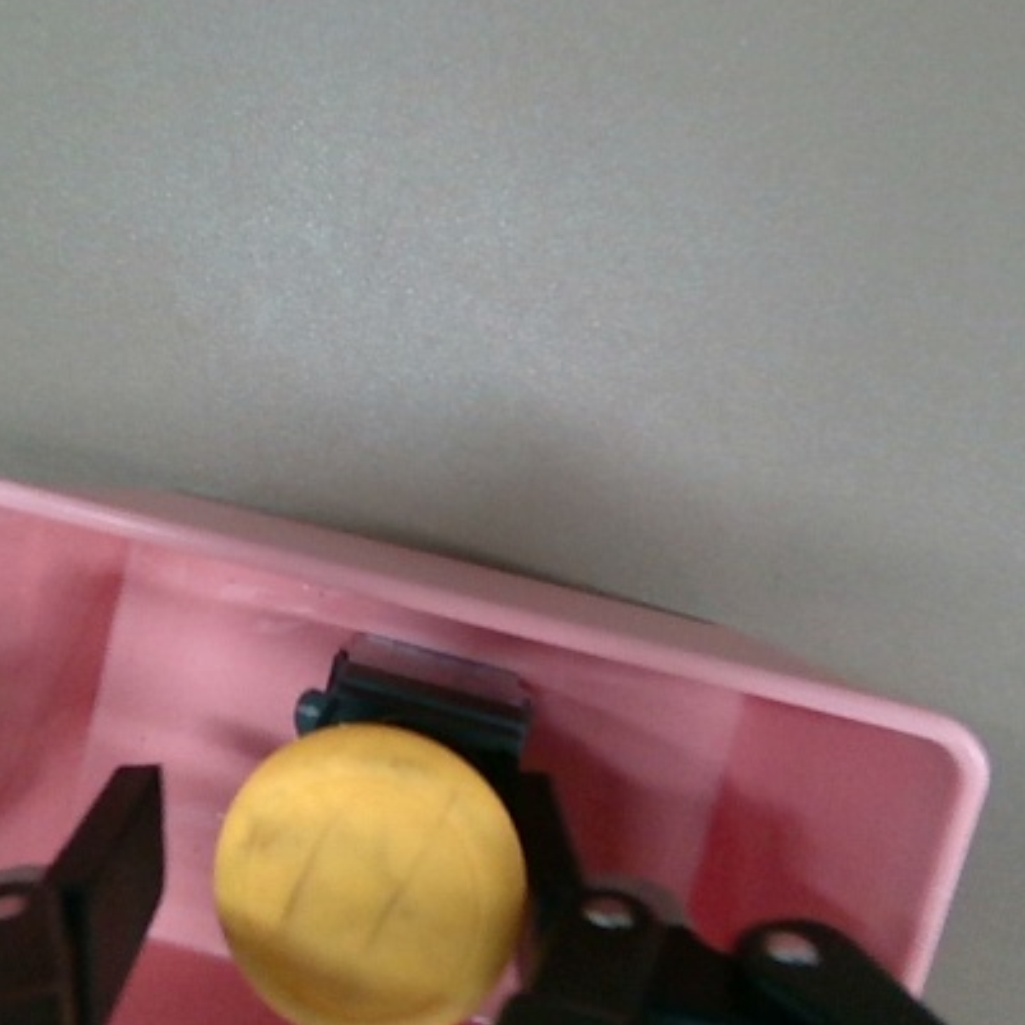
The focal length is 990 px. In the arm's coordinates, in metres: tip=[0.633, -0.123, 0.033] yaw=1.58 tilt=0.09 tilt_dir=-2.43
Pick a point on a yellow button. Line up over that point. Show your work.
Yellow button: pixel (368, 883)
Where the gripper would land: (339, 824)
Offset right in the image ≈ 0.008 m
Offset up in the image ≈ 0.012 m (as if seen from straight overhead; perspective puts the point's pixel below the landing spot)
Image right, in the arm's axes = (cos(yaw), sin(yaw)) = (cos(1.58), sin(1.58)) = (-0.009, 1.000)
Image up, in the arm's axes = (-sin(yaw), cos(yaw)) = (-1.000, -0.009)
Move = offset right × image right + offset up × image up = 0.008 × (-0.009, 1.000) + 0.012 × (-1.000, -0.009) = (-0.012, 0.008) m
Goal = tip + move = (0.633, -0.123) + (-0.012, 0.008) = (0.621, -0.115) m
Length of the move = √((-0.012)² + 0.008²) = 0.014 m
Lined up already (within 0.02 m)? 0.014 < 0.02, so yes
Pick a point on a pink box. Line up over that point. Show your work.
Pink box: pixel (19, 615)
Where the gripper would land: (339, 824)
Offset right in the image ≈ -0.052 m
Offset up in the image ≈ 0.036 m
Image right, in the arm's axes = (cos(yaw), sin(yaw)) = (cos(1.58), sin(1.58)) = (-0.009, 1.000)
Image up, in the arm's axes = (-sin(yaw), cos(yaw)) = (-1.000, -0.009)
Move = offset right × image right + offset up × image up = -0.052 × (-0.009, 1.000) + 0.036 × (-1.000, -0.009) = (-0.036, -0.052) m
Goal = tip + move = (0.633, -0.123) + (-0.036, -0.052) = (0.597, -0.175) m
Length of the move = √((-0.036)² + (-0.052)²) = 0.063 m
Lined up already (within 0.02 m)? 0.063 ≥ 0.02, so no
